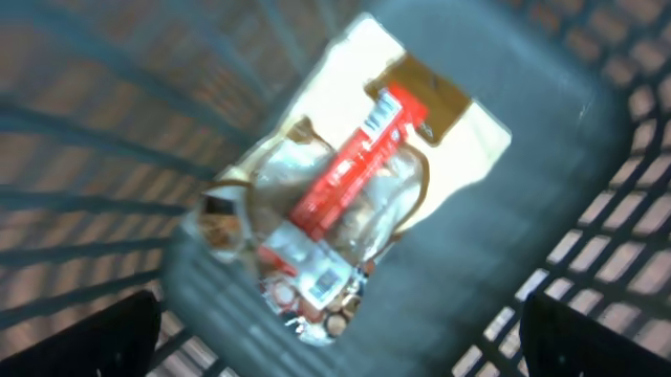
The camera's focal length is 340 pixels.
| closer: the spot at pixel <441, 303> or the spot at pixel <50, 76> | The spot at pixel <50, 76>. |
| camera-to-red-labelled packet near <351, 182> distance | 242 millimeters. |
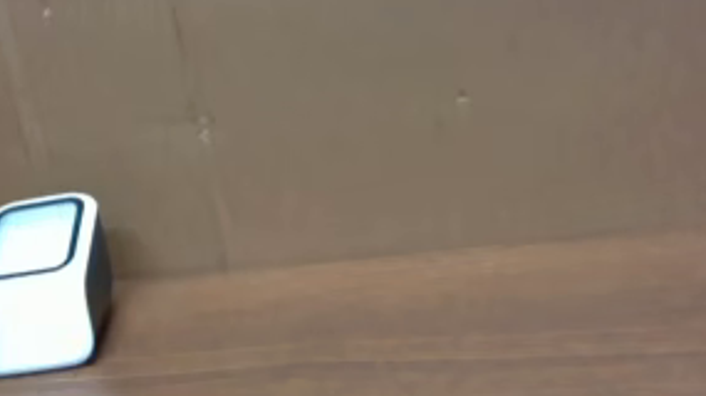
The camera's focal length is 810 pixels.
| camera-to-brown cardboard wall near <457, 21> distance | 572 millimeters. |
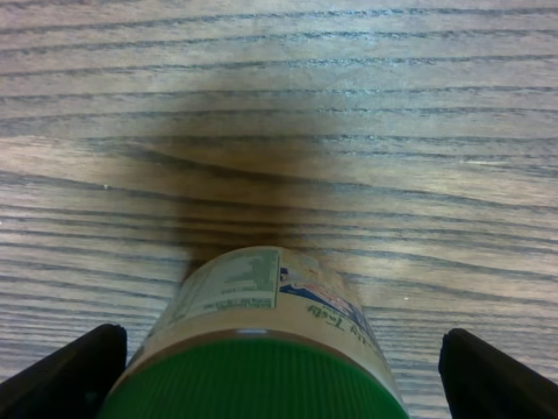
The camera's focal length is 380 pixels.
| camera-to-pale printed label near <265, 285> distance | 91 millimeters. |
